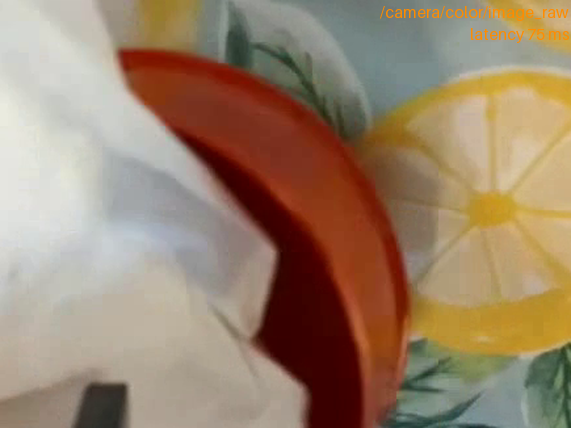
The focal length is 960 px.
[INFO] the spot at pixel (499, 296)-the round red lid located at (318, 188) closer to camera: round red lid located at (318, 188)
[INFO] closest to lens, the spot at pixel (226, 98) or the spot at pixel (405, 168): spot at pixel (226, 98)
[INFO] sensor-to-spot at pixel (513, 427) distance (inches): 10.1
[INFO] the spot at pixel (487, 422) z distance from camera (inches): 10.1
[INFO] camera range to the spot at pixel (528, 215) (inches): 9.4
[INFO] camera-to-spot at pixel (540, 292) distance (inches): 9.6
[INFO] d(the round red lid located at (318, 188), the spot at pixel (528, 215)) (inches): 2.5
